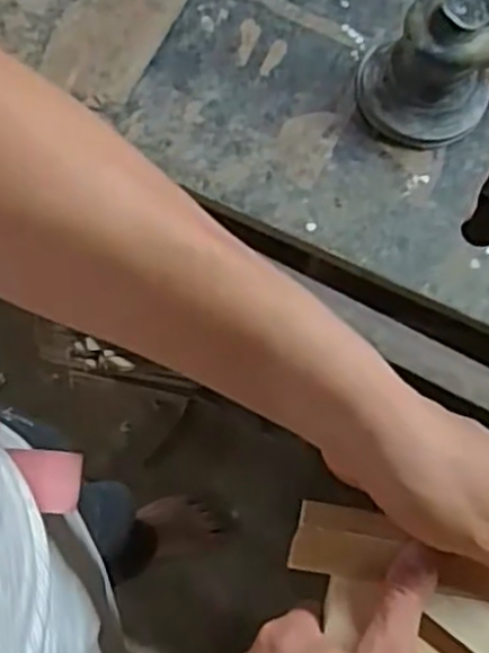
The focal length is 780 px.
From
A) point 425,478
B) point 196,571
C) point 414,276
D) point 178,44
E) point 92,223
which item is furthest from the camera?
point 196,571

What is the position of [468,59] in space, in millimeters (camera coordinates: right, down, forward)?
(179, -211, 657)

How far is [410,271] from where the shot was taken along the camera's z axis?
69.0 centimetres

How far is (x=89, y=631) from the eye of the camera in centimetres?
42.2

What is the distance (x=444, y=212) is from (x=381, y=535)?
39.8 cm

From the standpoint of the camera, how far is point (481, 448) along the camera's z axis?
1.146 feet

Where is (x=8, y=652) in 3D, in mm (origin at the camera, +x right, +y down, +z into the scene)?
(-94, 130, 299)

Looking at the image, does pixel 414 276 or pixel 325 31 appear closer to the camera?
pixel 414 276

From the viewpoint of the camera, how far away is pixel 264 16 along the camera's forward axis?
0.778 metres

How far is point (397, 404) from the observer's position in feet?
1.121

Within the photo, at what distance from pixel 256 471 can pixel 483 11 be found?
0.890 m

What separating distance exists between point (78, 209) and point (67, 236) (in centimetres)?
1.2

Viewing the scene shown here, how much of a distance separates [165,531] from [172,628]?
0.170m

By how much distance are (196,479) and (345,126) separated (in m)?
0.815

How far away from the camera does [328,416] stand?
34.6cm

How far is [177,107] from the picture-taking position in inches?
29.32

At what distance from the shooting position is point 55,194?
0.304 metres

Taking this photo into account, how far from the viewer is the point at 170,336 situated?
1.155ft

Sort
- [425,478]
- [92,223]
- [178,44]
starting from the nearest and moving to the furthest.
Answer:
[92,223] < [425,478] < [178,44]

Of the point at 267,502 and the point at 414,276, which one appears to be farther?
the point at 267,502

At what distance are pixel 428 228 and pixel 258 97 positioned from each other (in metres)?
0.198

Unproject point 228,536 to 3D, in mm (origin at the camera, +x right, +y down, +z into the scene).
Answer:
(-29, 373, 1358)

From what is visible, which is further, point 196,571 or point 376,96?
point 196,571
